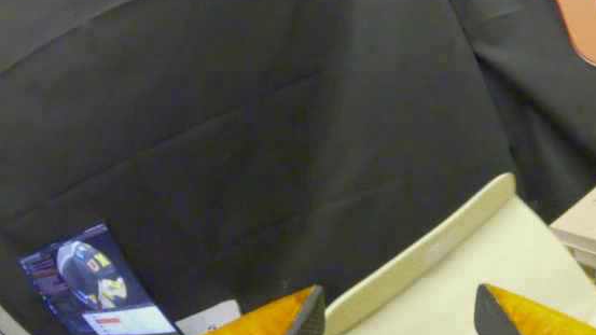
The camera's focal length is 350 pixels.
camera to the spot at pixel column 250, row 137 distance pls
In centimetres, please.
82.3cm
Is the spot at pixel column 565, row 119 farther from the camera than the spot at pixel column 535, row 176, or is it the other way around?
The spot at pixel column 535, row 176
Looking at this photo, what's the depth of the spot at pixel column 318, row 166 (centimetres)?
86.1cm
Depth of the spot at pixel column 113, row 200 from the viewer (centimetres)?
79.2cm
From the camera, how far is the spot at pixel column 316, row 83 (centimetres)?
82.9cm
